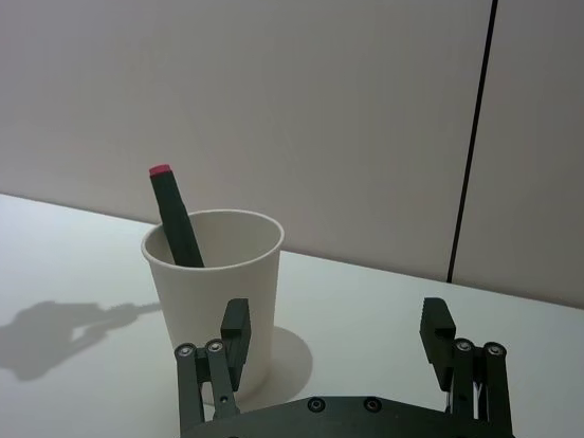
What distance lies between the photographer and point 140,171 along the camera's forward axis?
0.540m

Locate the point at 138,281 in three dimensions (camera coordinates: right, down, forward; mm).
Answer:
(-157, 64, 431)

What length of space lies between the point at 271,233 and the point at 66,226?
390 millimetres

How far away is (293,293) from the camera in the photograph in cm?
40.8

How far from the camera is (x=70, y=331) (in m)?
0.355

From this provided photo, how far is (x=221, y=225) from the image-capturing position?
306 millimetres

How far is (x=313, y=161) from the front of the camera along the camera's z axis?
17.23 inches

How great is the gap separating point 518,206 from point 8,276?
0.512 m

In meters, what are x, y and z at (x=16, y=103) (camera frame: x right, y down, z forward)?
(-0.377, -0.159, 0.583)

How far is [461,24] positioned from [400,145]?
113 millimetres

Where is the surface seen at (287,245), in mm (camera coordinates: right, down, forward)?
(-5, 32, 492)

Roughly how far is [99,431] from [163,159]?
33.0 cm

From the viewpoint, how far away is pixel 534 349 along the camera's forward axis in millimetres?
328

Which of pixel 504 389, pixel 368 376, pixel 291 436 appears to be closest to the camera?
pixel 291 436

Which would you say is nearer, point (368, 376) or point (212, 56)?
point (368, 376)

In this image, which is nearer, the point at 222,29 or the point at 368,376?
the point at 368,376

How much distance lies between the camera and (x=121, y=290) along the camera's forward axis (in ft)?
1.365

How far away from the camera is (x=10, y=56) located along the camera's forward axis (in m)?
0.555

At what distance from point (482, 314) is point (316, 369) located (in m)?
0.170

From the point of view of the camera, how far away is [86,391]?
0.965 feet

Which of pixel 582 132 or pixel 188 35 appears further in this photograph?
pixel 188 35

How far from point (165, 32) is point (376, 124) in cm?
24.9

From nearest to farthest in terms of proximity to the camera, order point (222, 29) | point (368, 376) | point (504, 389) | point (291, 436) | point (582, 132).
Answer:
1. point (291, 436)
2. point (504, 389)
3. point (368, 376)
4. point (582, 132)
5. point (222, 29)
